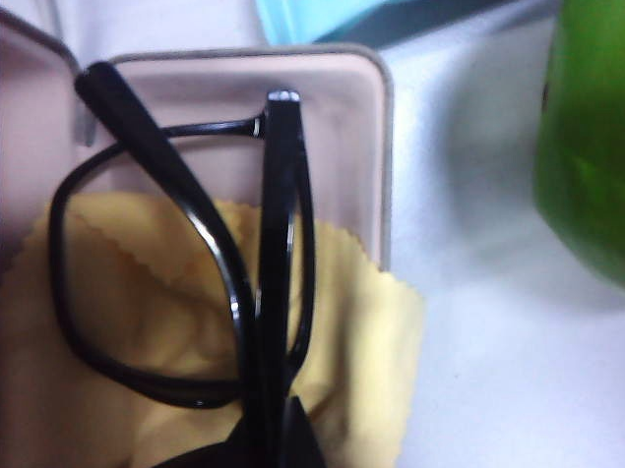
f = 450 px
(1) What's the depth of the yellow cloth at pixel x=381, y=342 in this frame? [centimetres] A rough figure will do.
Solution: Roughly 11 centimetres.
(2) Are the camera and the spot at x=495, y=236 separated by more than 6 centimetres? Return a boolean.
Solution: True
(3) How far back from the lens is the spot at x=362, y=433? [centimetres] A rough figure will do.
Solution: The depth is 11 centimetres.
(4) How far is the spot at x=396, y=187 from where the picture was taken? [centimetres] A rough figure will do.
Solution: Maybe 12 centimetres.
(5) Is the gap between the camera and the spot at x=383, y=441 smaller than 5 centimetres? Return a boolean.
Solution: False
